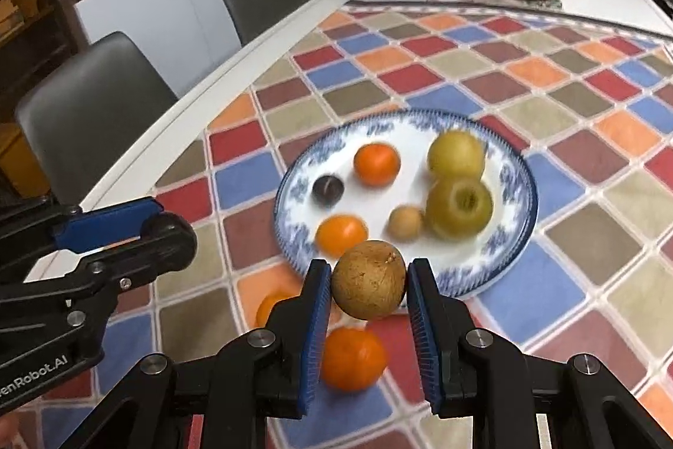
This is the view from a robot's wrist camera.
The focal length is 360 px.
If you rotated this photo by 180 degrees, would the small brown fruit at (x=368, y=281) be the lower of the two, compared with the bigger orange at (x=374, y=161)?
no
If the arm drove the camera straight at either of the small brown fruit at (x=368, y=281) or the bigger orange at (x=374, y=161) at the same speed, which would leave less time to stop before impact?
the small brown fruit
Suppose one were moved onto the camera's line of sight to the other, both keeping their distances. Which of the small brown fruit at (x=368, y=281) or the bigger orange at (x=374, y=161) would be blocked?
the bigger orange
